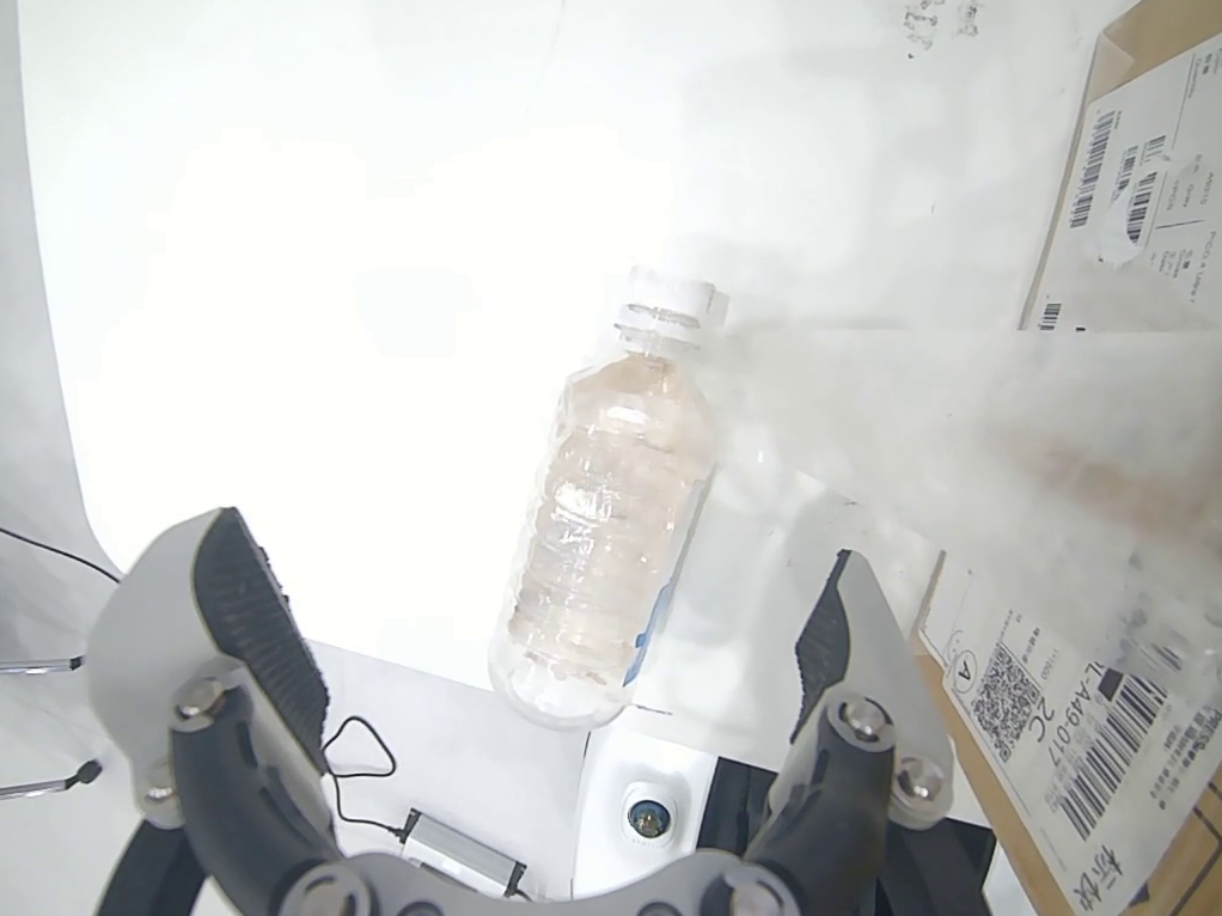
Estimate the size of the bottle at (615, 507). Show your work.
Actual span ≈ 17.5 cm
Edge pixels: (555, 727), (679, 280)
Apparent span = sqrt((679 - 555)^2 + (727 - 280)^2) = 464 px
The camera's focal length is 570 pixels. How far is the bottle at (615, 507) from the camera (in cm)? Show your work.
Depth = focal length * actual span / apparent span = 570 * 17.5 / 464 = 21.5 cm
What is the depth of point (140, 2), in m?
0.233
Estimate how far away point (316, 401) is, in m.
0.283
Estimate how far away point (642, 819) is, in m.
0.646
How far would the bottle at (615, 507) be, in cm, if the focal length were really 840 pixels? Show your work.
Depth = focal length * actual span / apparent span = 840 * 17.5 / 464 = 31.7 cm
